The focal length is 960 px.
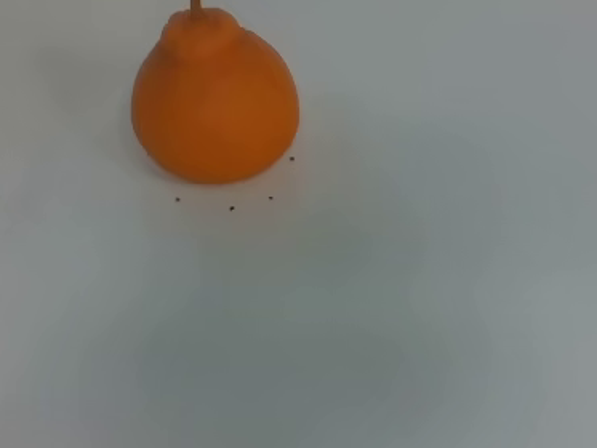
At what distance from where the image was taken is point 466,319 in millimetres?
443

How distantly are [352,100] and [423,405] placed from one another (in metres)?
0.202

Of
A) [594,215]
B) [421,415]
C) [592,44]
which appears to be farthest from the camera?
[592,44]

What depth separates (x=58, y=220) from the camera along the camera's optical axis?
1.621ft

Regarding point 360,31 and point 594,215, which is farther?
point 360,31

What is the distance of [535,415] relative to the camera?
1.337 feet

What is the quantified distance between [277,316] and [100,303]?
3.36 inches

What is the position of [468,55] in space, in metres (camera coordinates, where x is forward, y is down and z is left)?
(0.571, -0.098, -0.099)

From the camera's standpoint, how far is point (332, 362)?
1.408 ft

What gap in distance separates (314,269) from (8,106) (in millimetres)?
214

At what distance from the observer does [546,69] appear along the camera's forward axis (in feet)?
1.835

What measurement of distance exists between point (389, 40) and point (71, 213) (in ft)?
0.716

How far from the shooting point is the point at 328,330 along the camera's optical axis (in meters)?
0.441

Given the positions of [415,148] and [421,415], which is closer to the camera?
[421,415]

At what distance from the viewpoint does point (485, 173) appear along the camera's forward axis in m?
0.505

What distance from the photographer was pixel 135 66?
0.576 m

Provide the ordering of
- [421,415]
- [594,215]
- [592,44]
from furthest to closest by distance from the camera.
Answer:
1. [592,44]
2. [594,215]
3. [421,415]

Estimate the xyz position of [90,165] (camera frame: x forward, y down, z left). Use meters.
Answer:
(0.520, -0.031, 0.112)

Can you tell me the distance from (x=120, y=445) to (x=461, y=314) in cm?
16.4

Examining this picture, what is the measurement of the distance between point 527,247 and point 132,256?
7.62 inches

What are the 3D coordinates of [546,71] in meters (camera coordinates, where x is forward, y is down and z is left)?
(0.558, -0.087, -0.141)

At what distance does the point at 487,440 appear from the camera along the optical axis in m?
0.400

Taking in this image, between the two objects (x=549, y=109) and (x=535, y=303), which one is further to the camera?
(x=549, y=109)
